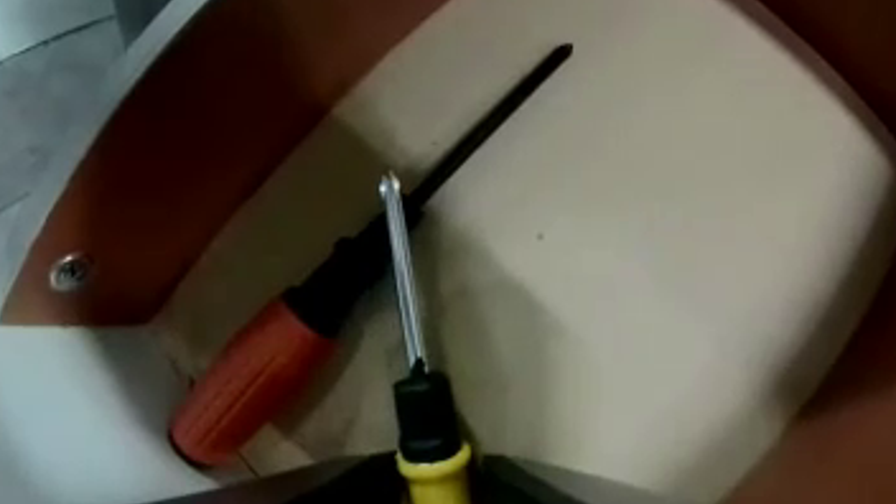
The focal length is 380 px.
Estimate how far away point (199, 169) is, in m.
0.100
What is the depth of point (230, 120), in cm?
9.6
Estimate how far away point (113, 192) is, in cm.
8.1
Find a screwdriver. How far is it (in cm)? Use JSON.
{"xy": [436, 456], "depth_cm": 10.1}
